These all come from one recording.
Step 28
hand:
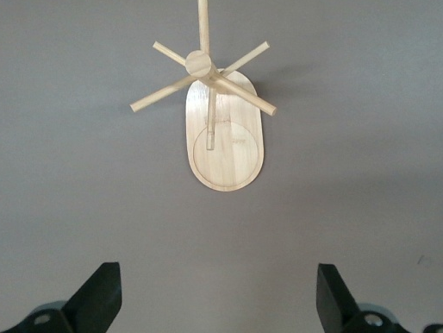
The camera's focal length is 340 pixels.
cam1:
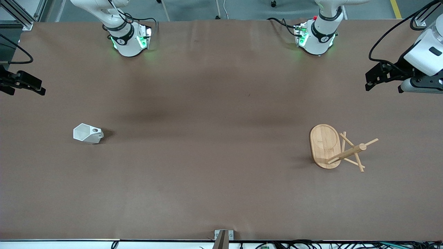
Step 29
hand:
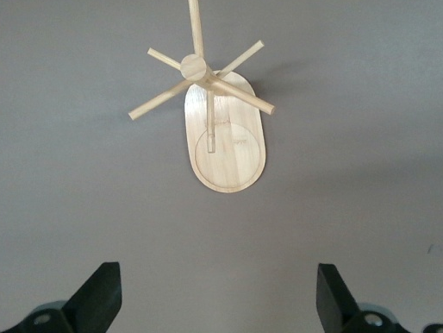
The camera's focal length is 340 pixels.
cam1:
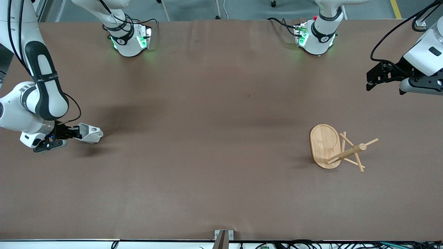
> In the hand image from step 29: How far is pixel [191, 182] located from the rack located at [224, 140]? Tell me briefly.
Estimated: 0.100 m.
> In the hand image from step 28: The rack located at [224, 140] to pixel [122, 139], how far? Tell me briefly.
Best guess: 0.191 m.
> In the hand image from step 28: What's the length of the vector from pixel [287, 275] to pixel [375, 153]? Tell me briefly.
About 0.284 m, straight-line.
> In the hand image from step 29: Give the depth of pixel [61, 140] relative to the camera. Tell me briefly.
0.634 m from the camera.
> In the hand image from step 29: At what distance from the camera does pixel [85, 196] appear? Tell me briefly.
Roughly 0.648 m.
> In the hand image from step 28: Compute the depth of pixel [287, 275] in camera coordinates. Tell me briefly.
Approximately 0.644 m.
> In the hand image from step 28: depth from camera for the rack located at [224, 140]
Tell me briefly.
Maybe 0.604 m.
